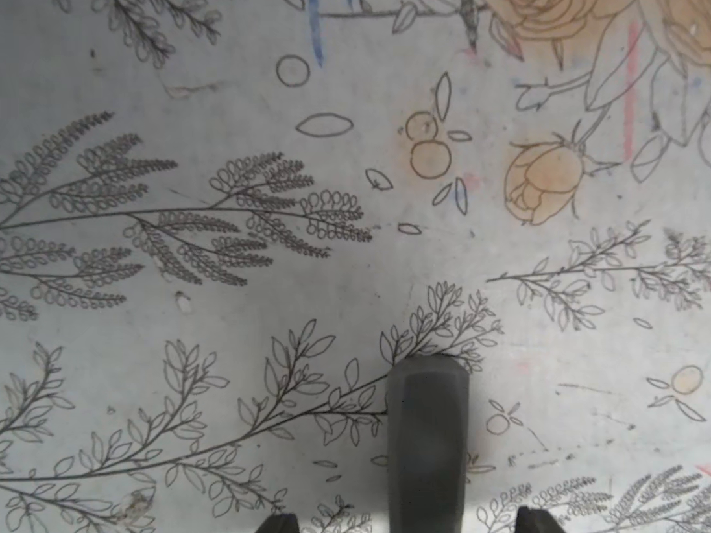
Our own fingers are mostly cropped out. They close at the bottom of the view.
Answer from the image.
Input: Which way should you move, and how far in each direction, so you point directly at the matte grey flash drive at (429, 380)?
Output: Right by 0.8 cm, up by 2.3 cm.
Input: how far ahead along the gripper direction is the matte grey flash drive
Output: Approx. 1.7 cm.
